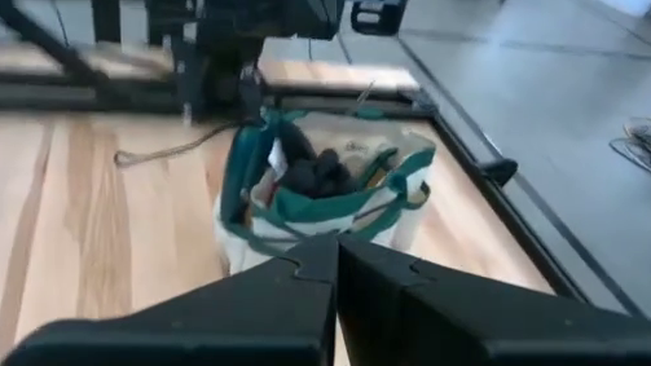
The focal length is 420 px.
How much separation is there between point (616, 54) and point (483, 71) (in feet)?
6.950

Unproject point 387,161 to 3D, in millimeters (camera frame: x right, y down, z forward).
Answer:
(64, -23, 448)

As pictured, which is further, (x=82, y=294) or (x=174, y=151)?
(x=174, y=151)

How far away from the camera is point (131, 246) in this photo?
0.412 meters

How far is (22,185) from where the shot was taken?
0.422m

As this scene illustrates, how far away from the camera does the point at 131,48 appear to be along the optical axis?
0.648 metres

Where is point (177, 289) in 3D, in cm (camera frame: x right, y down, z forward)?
(-14.2, 10.2, 39.5)

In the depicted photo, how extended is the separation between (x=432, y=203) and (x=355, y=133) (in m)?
0.213

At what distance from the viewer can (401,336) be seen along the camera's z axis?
0.202 ft

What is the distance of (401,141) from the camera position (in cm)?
44.6

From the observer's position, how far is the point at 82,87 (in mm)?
536

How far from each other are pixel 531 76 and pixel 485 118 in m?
1.035

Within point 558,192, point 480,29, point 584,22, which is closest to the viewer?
point 558,192

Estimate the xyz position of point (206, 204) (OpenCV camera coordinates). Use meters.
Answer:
(-0.139, 0.025, 0.478)

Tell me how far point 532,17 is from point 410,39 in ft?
6.823

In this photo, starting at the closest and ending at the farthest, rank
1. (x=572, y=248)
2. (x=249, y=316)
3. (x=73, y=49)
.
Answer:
(x=249, y=316), (x=73, y=49), (x=572, y=248)

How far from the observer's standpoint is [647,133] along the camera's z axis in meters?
3.258

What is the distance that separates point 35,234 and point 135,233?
9.2cm

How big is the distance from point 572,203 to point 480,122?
0.719 metres

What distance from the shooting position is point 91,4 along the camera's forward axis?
707 millimetres

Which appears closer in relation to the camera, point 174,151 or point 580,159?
point 174,151

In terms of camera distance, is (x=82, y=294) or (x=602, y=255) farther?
(x=602, y=255)

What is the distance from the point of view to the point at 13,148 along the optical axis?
452 mm
